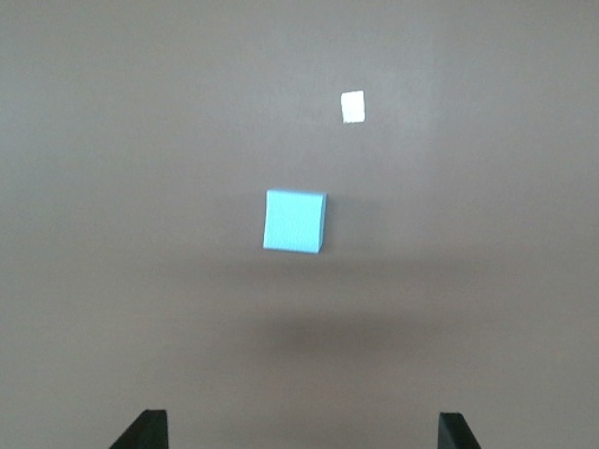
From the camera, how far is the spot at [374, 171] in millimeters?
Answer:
531 millimeters
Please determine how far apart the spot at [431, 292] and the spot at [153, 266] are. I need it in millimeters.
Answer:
340 millimeters
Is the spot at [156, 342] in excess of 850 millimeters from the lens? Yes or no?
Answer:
No
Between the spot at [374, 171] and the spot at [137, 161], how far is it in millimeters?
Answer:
279 millimeters
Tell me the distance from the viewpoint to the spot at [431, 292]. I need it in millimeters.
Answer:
540 millimeters
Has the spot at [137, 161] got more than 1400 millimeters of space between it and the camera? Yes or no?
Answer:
No
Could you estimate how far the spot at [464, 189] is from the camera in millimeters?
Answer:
521 millimeters
